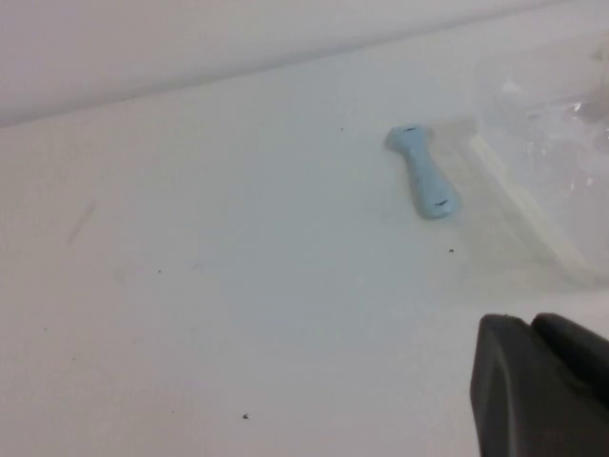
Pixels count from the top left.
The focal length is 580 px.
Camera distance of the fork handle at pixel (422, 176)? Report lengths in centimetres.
Approximately 47.6 cm.
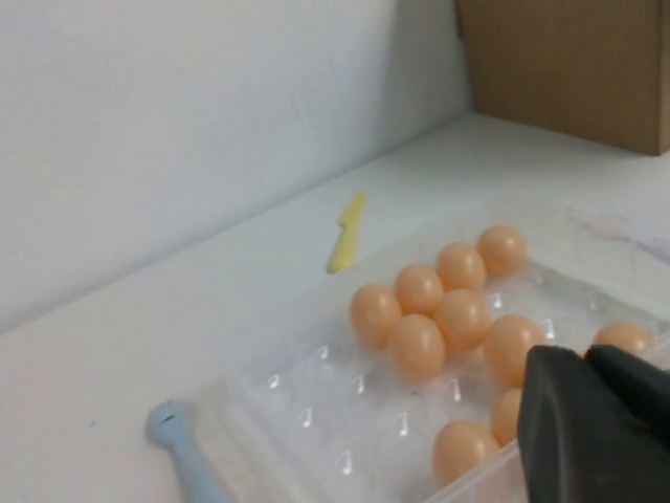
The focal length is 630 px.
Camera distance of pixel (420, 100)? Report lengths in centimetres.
Approximately 92.5 cm.
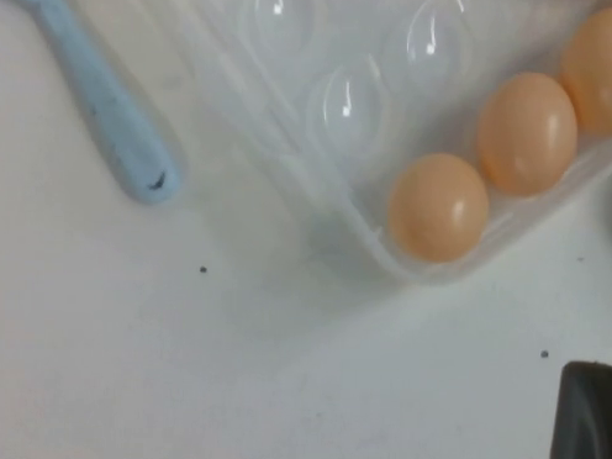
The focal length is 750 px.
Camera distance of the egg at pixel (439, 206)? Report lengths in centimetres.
Approximately 30.7 cm.
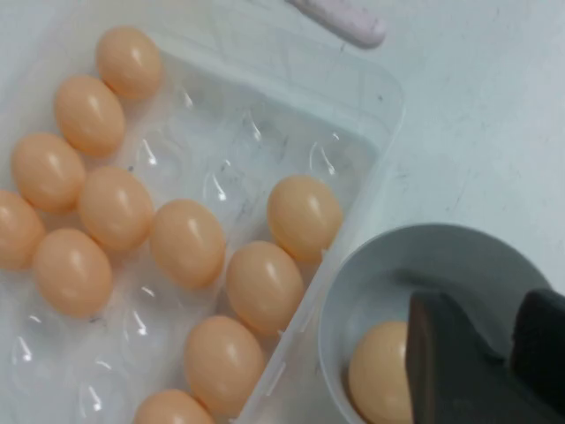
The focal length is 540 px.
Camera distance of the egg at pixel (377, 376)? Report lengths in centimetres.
Approximately 26.5 cm.
